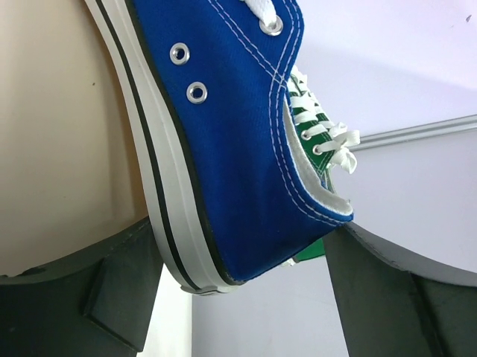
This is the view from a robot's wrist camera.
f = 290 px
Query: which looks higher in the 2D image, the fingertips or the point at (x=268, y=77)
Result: the point at (x=268, y=77)
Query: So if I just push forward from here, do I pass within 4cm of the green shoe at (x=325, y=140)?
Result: nope
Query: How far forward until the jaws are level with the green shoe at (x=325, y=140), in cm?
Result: 11.7
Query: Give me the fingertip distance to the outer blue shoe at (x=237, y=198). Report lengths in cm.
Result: 4.3
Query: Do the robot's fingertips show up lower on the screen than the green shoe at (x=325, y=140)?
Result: yep
